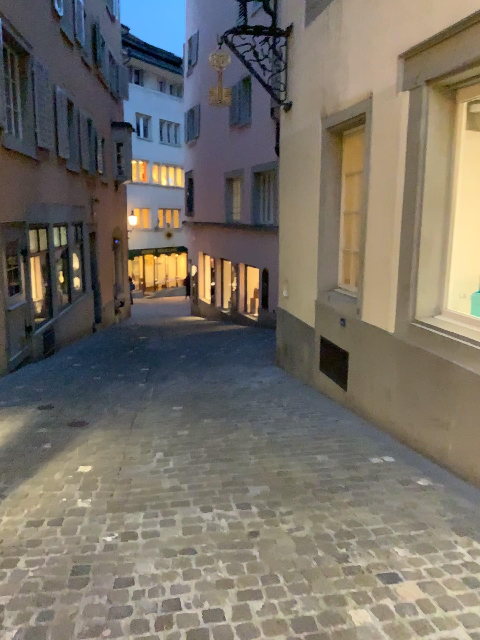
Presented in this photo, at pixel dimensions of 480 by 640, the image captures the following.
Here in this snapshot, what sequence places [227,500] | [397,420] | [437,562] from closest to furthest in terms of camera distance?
[437,562] → [227,500] → [397,420]

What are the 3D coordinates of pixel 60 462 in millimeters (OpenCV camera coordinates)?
(-1238, 1035, 3688)

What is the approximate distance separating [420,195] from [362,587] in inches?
108

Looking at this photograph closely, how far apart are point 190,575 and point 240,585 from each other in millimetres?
233

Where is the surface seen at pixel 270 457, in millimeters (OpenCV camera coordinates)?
(222, 1035, 3816)

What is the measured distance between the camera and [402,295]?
4.12 meters

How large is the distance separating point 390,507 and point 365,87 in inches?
136

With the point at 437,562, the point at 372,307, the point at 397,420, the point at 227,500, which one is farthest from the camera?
the point at 372,307

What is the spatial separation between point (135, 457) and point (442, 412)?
7.08ft

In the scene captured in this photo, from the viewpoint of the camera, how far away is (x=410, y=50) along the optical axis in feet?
12.3

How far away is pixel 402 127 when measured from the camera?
3.94 m

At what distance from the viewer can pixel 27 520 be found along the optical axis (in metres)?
2.83

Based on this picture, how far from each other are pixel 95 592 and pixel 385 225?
131 inches

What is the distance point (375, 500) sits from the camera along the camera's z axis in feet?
9.98

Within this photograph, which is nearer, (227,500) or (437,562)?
(437,562)

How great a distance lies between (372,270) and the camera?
180 inches

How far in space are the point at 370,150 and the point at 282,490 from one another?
2917mm

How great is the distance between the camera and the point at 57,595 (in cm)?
221

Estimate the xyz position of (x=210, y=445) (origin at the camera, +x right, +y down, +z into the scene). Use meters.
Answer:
(-0.22, 1.02, 4.12)

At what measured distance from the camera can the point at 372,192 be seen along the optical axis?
14.8ft

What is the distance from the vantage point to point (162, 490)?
325 centimetres

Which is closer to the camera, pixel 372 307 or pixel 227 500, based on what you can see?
pixel 227 500
